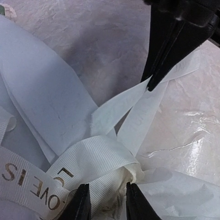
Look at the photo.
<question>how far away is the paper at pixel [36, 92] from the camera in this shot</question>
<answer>about 108 millimetres</answer>
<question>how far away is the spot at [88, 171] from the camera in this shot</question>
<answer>about 89 millimetres</answer>
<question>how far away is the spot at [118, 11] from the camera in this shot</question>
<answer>about 269 millimetres</answer>
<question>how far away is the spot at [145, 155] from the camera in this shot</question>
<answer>about 158 millimetres</answer>
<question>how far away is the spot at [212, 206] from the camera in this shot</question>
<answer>about 64 millimetres</answer>
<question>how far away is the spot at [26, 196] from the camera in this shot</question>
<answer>about 81 millimetres</answer>
